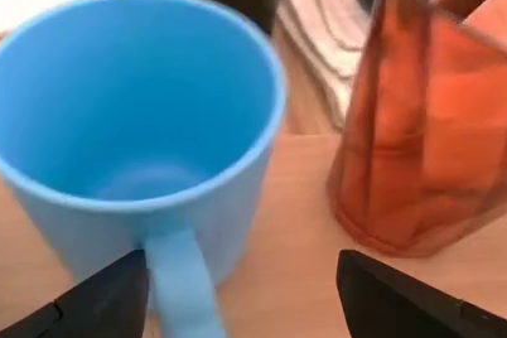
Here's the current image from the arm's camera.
Which side edge, right or left, would the bright blue mug seen at column 129, row 93 leave the frame through if it took the longest horizontal path out? Answer in JSON.
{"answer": "right"}
Is the bright blue mug seen at column 129, row 93 inside a full-height crop that spans from the image's right edge to the gripper? Answer in JSON.
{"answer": "no"}
